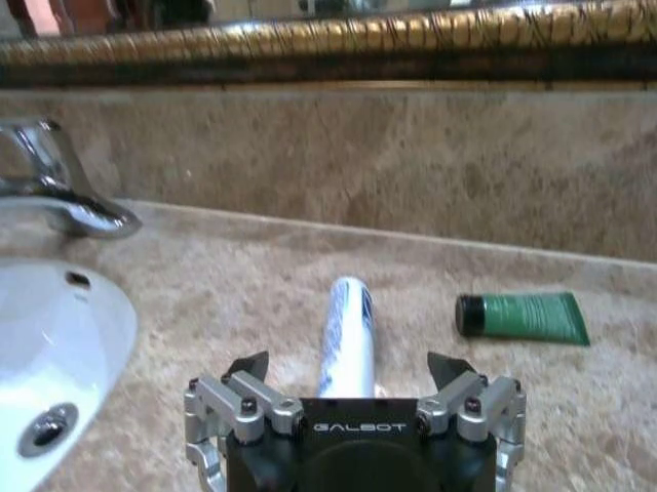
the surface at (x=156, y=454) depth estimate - 222 mm
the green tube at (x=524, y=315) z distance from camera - 265 mm
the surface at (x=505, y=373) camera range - 250 mm
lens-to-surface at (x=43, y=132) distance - 400 mm
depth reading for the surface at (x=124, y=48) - 412 mm
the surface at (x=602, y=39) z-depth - 270 mm
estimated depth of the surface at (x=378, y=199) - 392 mm
